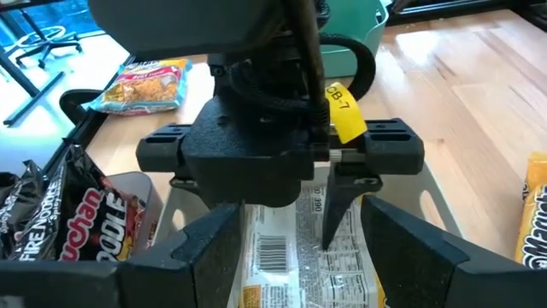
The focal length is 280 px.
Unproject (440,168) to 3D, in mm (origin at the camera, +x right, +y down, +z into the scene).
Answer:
(173, 13, 289)

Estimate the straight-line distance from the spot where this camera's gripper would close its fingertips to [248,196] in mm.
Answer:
35

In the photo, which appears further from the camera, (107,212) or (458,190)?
(458,190)

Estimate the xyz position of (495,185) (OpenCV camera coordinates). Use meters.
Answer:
(0.214, 0.028, 0.267)

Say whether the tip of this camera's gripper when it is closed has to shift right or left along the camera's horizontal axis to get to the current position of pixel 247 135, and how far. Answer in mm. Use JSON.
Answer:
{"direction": "left", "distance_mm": 23}

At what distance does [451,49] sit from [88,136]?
58.3cm

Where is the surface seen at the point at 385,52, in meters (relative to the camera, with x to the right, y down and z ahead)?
(0.183, -0.175, 0.461)

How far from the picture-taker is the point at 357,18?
469 millimetres

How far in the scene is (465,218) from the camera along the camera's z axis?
24.9cm

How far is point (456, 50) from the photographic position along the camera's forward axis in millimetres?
437

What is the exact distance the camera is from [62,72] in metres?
2.738

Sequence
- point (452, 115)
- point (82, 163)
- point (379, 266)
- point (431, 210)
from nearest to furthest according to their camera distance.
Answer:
point (379, 266) → point (82, 163) → point (431, 210) → point (452, 115)

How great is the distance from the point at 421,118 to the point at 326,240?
22.3 centimetres

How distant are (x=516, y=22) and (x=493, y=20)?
0.107 ft

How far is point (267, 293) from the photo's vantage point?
0.219 meters

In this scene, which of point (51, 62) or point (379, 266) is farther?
point (51, 62)

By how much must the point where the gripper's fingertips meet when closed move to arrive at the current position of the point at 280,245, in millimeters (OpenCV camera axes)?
(-6, 60, 137)

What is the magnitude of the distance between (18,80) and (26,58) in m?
0.964

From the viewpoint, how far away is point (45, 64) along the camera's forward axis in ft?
9.568

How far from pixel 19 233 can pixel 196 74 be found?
37.5cm

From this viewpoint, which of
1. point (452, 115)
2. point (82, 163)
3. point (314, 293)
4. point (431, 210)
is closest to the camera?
point (82, 163)

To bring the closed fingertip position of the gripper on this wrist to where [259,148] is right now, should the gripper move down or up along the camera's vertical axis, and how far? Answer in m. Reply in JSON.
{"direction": "up", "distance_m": 0.023}

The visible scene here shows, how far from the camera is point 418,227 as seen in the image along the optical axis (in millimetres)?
76

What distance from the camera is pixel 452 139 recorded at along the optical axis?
314 millimetres

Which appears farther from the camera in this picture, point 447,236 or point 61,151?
point 61,151

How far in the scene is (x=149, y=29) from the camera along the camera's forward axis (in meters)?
0.079

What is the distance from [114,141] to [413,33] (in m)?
0.527
